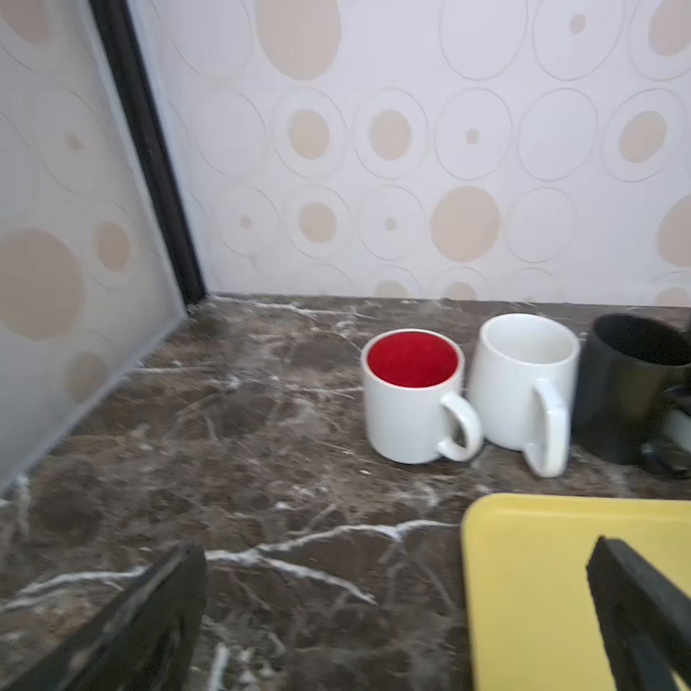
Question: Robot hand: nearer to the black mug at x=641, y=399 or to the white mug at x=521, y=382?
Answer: the white mug

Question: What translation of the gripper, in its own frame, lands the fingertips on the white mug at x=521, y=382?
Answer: right 10.2 cm, down 7.8 cm and forward 20.5 cm

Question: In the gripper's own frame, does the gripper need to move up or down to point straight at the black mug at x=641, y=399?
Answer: down

